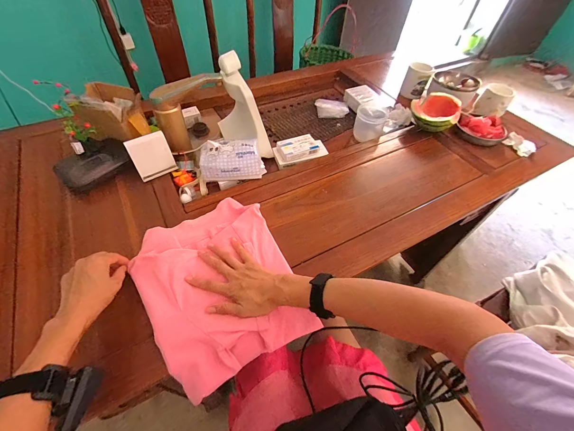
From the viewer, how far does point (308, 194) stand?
2.126 ft

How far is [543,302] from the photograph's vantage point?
76.4cm

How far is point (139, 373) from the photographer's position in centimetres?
56.6

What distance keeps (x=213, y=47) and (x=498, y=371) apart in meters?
1.44

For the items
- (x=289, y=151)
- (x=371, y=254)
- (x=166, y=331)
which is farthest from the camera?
(x=289, y=151)

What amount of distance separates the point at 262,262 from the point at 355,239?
0.21 meters

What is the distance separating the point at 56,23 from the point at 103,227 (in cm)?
97.0

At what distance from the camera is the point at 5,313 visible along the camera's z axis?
0.46 metres

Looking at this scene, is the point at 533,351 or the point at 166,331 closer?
the point at 533,351

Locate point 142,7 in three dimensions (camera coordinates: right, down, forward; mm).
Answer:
(-564, -810, 1071)

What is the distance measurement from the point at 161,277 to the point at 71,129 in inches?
16.16

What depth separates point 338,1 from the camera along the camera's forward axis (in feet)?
5.06

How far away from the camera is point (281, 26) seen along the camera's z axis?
1.44m

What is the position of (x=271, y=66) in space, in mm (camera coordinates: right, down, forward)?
(-86, -829, 1529)

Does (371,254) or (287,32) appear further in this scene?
(287,32)

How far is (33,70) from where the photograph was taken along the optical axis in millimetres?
1031

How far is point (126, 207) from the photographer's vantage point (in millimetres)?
594

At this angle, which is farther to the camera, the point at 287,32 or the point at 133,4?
the point at 287,32

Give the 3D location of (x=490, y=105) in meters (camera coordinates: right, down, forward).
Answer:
(0.672, -0.363, 0.907)

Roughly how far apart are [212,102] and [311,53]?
0.89 metres

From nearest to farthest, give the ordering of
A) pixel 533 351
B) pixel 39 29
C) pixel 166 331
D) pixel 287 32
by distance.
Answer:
pixel 533 351 → pixel 166 331 → pixel 39 29 → pixel 287 32

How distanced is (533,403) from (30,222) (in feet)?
2.68

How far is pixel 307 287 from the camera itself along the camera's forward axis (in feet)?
1.38
